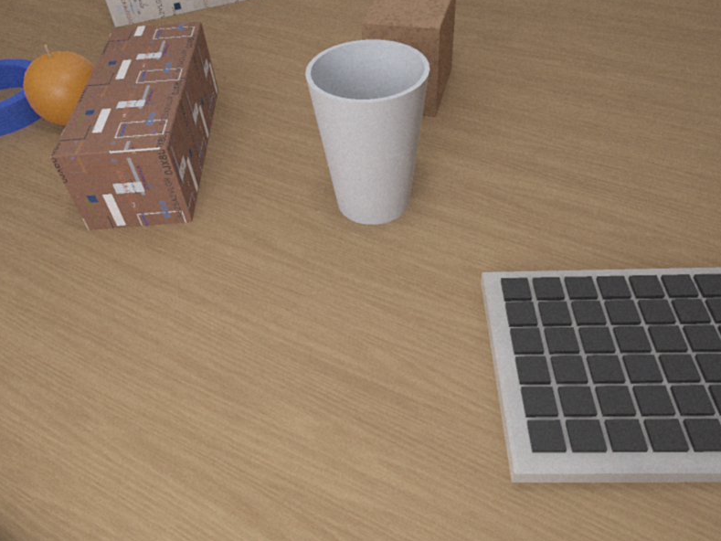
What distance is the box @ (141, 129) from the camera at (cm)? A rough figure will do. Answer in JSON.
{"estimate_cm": 40}
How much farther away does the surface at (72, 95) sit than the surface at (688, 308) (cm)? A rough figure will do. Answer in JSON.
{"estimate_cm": 16}
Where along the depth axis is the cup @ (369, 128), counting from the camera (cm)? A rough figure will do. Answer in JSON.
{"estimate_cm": 35}
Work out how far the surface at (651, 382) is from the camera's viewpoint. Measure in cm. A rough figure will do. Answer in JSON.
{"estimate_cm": 31}
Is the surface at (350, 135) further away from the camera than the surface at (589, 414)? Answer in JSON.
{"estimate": true}
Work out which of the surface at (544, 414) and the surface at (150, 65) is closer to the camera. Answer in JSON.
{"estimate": "surface at (544, 414)"}
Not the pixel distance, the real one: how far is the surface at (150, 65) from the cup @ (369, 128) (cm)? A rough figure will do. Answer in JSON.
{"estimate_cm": 21}
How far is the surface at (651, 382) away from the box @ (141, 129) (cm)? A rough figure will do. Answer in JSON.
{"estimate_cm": 35}
